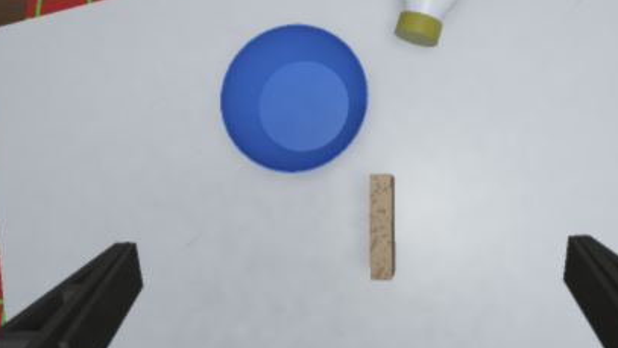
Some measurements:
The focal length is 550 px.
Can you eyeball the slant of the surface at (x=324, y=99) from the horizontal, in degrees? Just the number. 0
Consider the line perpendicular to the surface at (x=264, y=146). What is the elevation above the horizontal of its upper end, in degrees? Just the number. 33
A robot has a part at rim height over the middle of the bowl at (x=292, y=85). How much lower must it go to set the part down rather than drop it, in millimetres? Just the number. 32
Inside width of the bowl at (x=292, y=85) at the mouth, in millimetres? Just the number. 96
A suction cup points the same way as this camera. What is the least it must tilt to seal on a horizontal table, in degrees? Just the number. 12
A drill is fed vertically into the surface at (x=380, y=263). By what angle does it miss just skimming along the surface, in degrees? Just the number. 90
